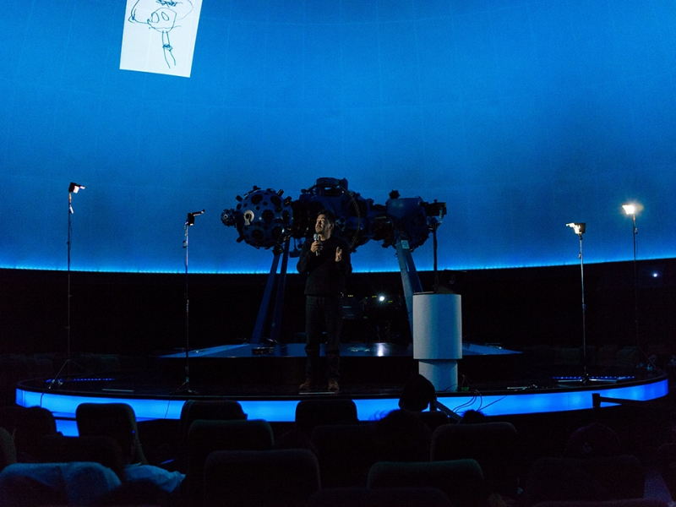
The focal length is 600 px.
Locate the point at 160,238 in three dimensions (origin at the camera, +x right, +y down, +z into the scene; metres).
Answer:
(-4.53, -0.38, 15.46)

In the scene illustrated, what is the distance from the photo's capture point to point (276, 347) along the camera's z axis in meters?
9.41

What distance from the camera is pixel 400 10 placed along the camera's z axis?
1438 cm

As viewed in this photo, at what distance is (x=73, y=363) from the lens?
12328 millimetres

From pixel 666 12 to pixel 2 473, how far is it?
1460 centimetres

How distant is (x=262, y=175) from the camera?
606 inches

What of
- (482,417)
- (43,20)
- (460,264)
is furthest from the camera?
(460,264)

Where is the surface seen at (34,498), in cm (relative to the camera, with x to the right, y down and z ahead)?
(-116, 93, 230)

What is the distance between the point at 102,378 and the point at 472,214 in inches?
384

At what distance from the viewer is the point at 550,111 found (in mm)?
14273

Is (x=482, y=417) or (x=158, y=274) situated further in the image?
(x=158, y=274)

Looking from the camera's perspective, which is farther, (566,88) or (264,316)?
(566,88)

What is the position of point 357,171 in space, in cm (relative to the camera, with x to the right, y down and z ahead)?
(51, -212, 1552)

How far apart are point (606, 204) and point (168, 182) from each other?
10.7 m

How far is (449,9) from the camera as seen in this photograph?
560 inches

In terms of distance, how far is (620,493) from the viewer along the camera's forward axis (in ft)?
8.53

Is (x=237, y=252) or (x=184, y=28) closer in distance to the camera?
(x=184, y=28)

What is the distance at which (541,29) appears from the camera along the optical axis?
13.8 meters

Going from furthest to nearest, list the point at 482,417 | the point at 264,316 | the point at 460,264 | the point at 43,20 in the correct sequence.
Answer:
the point at 460,264 → the point at 43,20 → the point at 264,316 → the point at 482,417

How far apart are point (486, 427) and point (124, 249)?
533 inches

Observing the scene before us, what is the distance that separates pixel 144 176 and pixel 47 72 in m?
3.12

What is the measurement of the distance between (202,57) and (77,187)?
7074 mm

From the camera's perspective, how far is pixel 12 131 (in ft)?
45.5
